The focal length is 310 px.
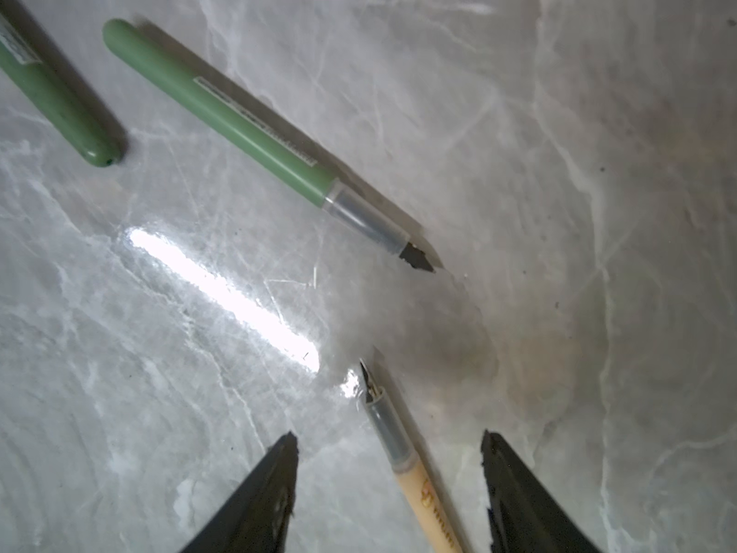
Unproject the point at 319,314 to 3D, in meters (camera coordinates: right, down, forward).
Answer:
(-0.018, 0.013, 0.119)

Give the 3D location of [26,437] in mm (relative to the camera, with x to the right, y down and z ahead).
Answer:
(-142, 63, 139)

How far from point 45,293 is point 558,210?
0.192 meters

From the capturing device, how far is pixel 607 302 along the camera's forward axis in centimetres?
11.1

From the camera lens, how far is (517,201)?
0.349ft

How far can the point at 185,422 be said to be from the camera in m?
0.133

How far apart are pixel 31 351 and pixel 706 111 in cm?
26.0

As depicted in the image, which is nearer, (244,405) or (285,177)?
(285,177)

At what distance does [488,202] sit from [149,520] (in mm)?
190

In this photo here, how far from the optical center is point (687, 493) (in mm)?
124

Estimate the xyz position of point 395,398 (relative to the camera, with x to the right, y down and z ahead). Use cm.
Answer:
(1.1, 4.6, 12.4)

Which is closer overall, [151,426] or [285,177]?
[285,177]

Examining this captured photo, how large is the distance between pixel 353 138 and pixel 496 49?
0.053 metres

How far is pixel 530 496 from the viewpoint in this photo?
6.5 centimetres

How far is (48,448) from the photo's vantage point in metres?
0.140

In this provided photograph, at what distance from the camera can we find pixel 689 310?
109 millimetres

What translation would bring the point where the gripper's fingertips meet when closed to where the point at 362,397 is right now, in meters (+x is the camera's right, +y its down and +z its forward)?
(-0.007, -0.005, 0.031)

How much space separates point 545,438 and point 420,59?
5.58 inches

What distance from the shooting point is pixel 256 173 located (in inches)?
4.37

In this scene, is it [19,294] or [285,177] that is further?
[19,294]

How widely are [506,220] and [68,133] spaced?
147mm

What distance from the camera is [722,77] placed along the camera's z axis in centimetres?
9.4

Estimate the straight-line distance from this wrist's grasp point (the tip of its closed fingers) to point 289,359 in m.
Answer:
0.050

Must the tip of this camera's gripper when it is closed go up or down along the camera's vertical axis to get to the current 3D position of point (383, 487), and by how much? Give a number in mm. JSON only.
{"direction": "down", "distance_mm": 34}

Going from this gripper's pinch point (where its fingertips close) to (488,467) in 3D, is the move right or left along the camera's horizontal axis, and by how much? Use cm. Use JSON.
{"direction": "right", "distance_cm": 2.6}
